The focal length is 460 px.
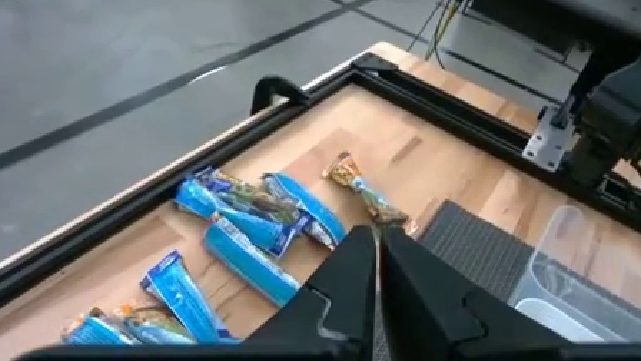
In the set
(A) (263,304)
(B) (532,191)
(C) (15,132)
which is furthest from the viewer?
(C) (15,132)

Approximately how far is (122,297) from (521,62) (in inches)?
117.94

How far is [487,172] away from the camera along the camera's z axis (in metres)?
0.625

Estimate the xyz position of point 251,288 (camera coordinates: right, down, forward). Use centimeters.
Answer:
(-6.3, 9.8, 42.9)

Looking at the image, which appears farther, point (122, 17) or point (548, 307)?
point (122, 17)

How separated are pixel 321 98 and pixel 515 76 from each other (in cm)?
242.2

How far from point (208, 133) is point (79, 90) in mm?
578

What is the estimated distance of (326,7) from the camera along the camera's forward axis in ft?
9.549

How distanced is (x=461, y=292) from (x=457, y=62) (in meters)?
2.848

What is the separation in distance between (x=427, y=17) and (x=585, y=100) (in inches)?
108.81

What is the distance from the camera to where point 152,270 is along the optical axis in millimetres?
413

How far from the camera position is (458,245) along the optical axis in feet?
1.695

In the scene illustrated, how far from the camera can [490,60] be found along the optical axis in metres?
2.811

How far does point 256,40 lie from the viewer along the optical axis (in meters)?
2.453

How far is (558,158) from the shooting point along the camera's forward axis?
2.098 ft

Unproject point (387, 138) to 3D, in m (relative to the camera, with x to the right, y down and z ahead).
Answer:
(0.092, -0.059, 0.640)

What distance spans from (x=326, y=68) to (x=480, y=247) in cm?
197.8

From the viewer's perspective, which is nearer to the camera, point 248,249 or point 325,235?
point 248,249

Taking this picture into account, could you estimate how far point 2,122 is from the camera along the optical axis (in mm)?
1712

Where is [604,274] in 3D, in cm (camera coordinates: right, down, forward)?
(32.7, 10.8, 52.3)

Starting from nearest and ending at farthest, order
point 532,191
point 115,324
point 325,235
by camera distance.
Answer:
1. point 115,324
2. point 325,235
3. point 532,191

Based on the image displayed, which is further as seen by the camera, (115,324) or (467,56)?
(467,56)

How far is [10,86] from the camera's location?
1.865 meters
